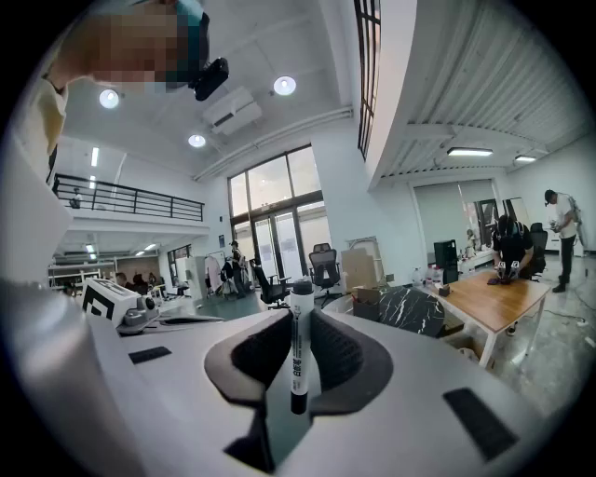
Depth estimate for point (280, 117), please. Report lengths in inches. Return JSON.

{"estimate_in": 139.9}

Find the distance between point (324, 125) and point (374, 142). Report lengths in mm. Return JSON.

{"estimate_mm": 2495}

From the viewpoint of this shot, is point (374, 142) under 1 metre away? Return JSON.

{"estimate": false}

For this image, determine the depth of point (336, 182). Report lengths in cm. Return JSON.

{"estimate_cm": 357.2}

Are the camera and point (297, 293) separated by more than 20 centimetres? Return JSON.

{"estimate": false}

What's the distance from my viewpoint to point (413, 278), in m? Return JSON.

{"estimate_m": 3.060}

